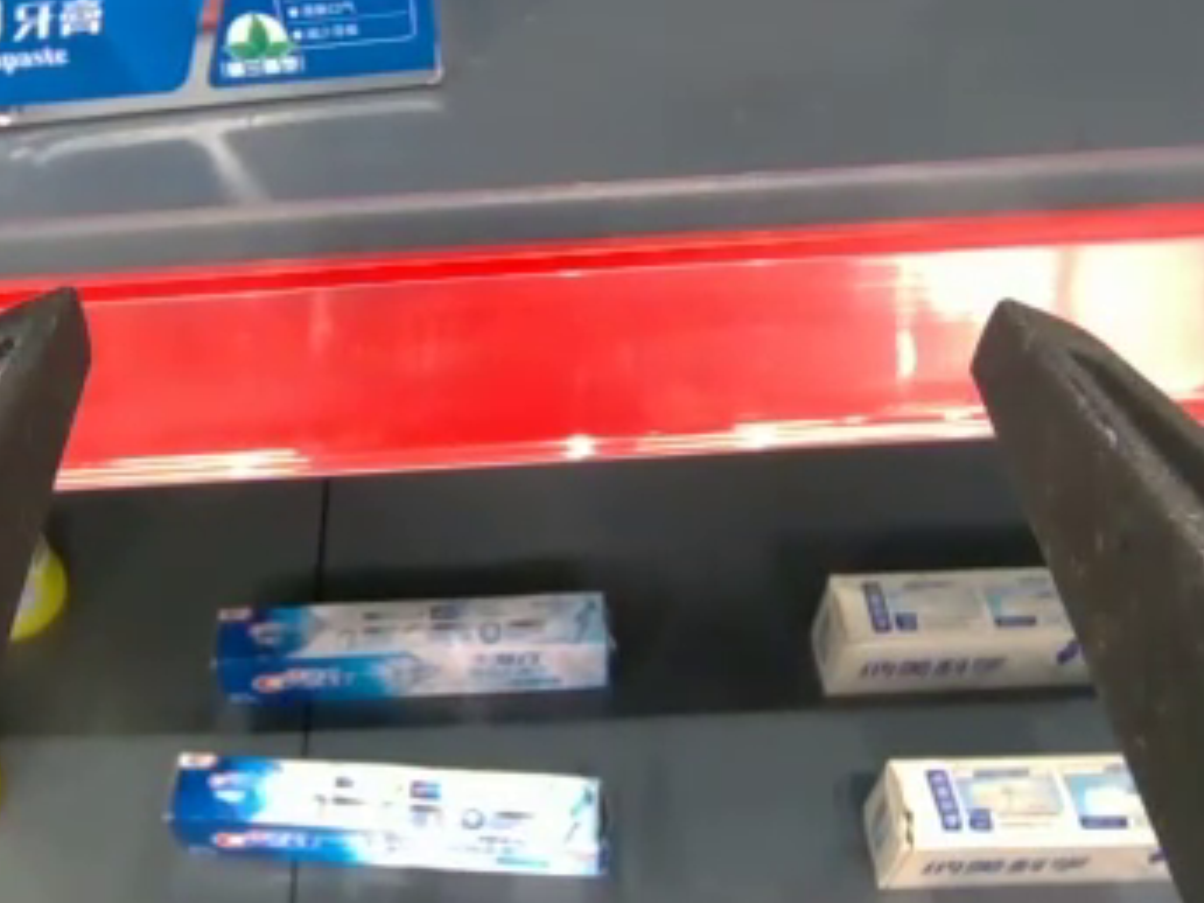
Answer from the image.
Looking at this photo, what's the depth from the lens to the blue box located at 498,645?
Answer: 600 millimetres
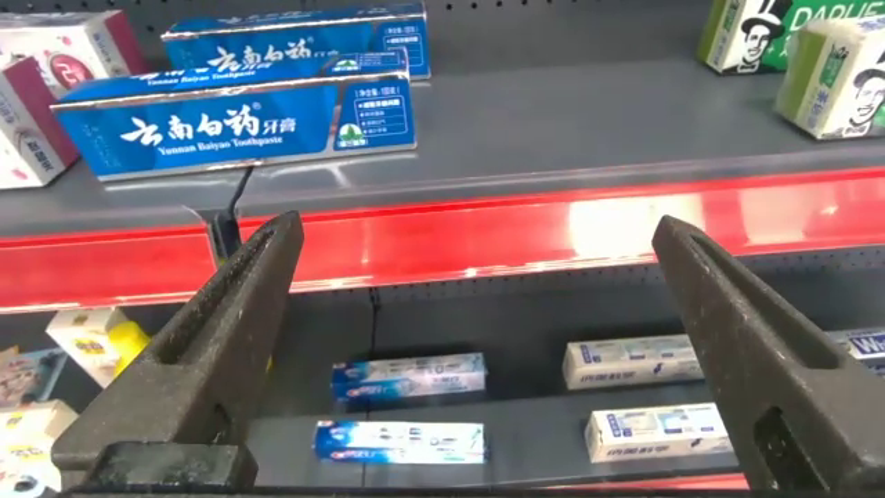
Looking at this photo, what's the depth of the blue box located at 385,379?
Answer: 611 millimetres
